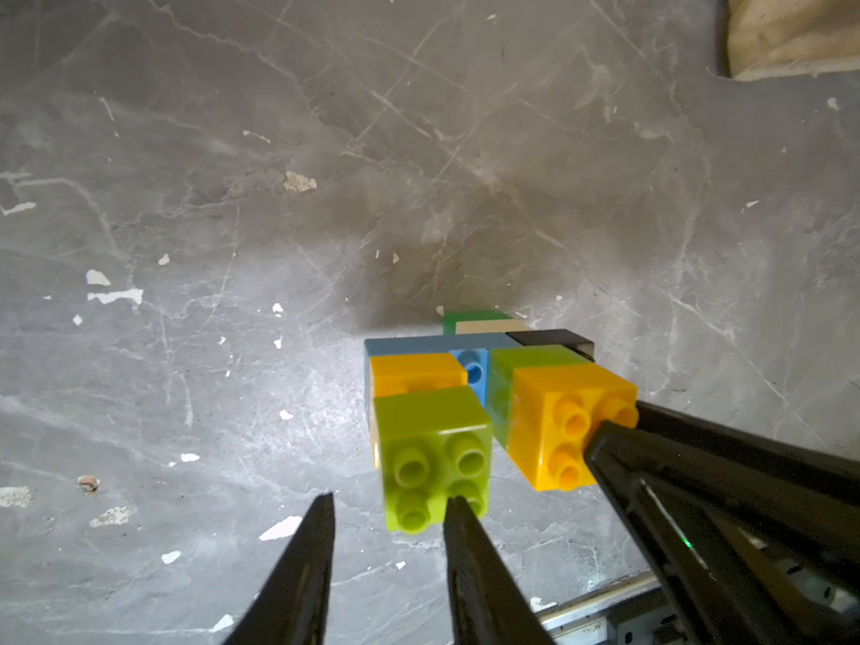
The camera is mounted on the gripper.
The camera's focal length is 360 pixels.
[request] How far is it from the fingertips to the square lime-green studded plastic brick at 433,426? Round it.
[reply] 0.03 metres
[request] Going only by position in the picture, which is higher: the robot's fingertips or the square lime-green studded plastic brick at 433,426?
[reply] the square lime-green studded plastic brick at 433,426
